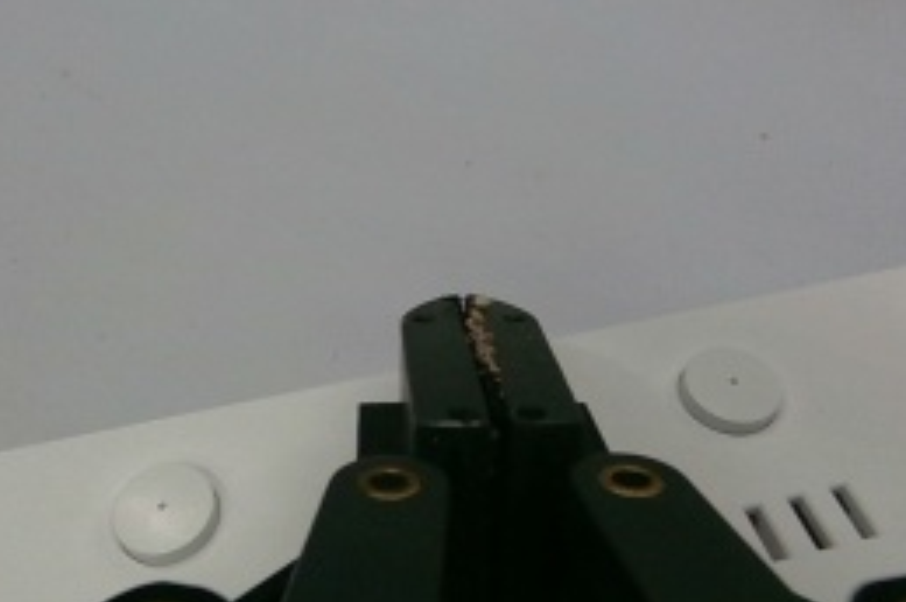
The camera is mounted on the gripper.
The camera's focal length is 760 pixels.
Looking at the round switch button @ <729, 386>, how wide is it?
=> 1.5 cm
